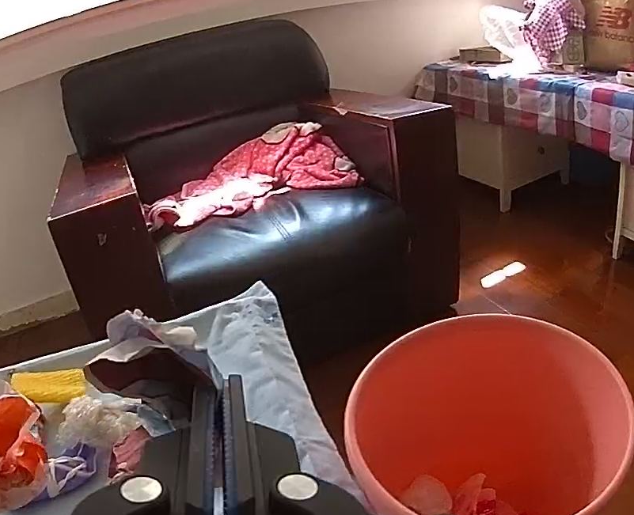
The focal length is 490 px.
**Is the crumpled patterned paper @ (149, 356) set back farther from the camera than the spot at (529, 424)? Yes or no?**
No

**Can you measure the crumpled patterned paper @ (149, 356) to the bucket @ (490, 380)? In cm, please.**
Straight line: 38 centimetres.

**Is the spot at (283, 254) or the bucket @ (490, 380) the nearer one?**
Looks like the bucket @ (490, 380).

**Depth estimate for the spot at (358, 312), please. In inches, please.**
45 inches.

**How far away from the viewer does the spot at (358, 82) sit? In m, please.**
1.76 metres.

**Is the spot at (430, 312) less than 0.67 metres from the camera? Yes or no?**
No

